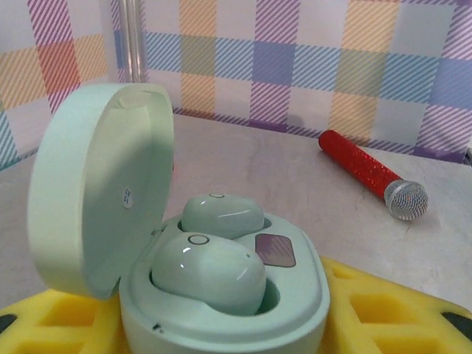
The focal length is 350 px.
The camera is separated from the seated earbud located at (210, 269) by 0.058 m.
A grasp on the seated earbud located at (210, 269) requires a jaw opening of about 0.012 m.
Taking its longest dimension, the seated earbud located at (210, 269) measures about 0.021 m.
